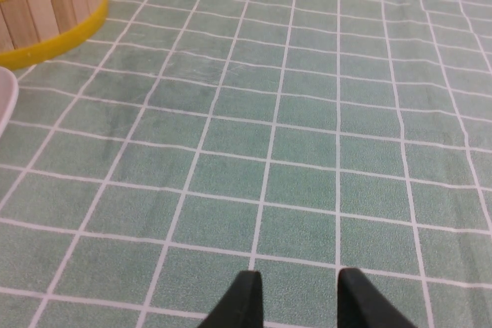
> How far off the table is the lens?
About 210 mm.
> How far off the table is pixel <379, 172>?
About 0 mm.
